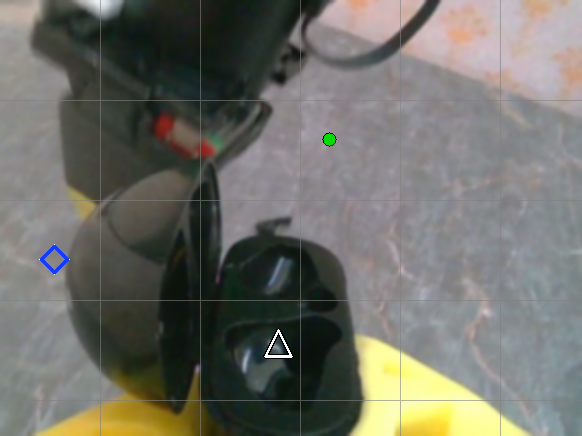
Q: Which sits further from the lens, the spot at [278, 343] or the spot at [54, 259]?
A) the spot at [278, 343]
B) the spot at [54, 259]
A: B
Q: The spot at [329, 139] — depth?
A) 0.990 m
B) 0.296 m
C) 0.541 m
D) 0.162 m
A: C
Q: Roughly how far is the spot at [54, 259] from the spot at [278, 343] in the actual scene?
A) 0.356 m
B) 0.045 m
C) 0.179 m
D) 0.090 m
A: A
